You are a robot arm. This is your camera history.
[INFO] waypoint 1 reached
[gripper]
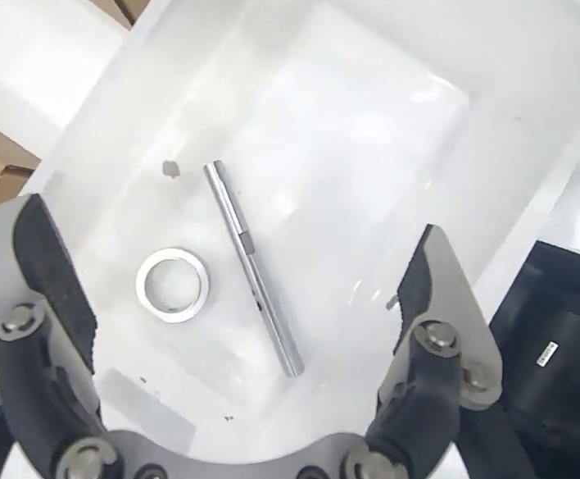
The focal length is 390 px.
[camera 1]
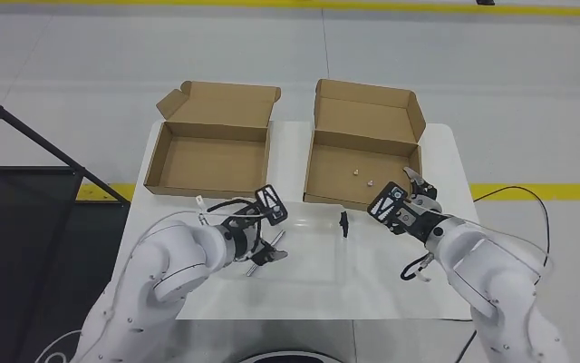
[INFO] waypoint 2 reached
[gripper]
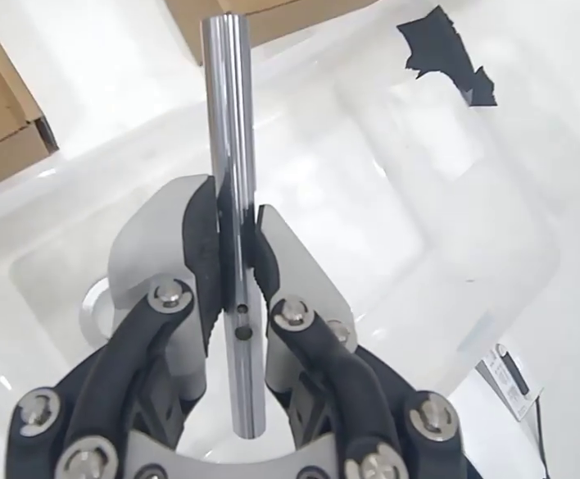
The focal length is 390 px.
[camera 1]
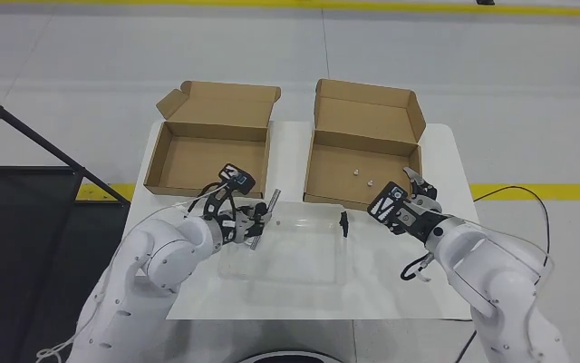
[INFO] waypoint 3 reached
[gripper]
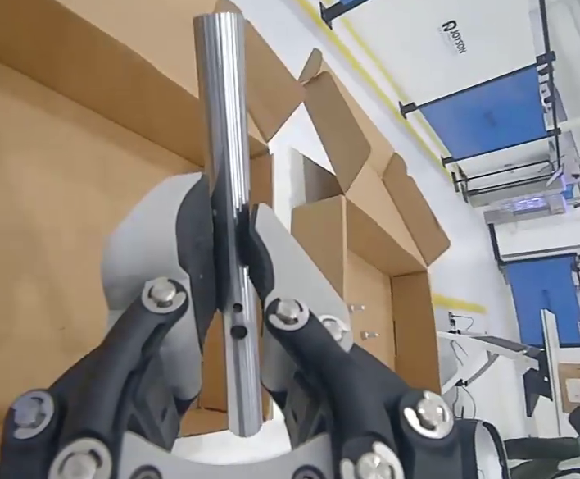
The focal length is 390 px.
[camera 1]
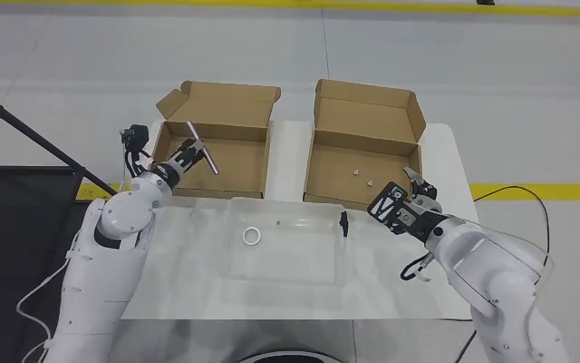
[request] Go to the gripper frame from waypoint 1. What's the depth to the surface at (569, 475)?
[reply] The depth is 59.6 centimetres.
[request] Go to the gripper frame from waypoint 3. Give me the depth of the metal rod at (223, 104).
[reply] It's 11.7 centimetres away.
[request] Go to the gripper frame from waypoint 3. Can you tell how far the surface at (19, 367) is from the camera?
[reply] I'd say 20.4 centimetres.
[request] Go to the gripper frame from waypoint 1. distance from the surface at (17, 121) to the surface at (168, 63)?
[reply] Close to 12.2 centimetres.
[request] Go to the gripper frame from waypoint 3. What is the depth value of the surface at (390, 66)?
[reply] 307.0 centimetres.
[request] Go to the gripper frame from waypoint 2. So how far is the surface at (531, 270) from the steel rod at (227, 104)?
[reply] Close to 41.1 centimetres.
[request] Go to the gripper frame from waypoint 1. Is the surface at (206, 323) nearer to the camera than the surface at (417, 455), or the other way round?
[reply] Closer: the surface at (417, 455)
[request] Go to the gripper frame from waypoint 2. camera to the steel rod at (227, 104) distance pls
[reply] The depth is 11.5 centimetres.
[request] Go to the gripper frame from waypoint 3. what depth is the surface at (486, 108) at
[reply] I'd say 379.7 centimetres.
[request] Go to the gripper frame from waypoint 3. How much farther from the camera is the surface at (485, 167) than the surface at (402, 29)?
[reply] 228.6 centimetres, approximately.
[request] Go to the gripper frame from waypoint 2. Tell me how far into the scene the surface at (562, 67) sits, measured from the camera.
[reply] 47.8 centimetres or so.
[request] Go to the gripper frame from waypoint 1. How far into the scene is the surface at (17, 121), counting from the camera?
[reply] It's about 25.1 centimetres away.
